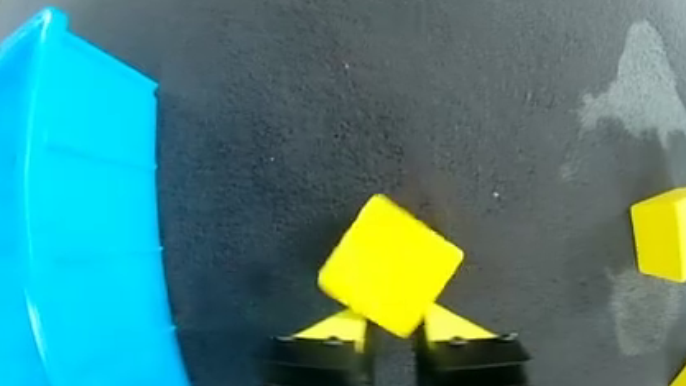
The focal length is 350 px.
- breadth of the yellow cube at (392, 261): 3.5 centimeters
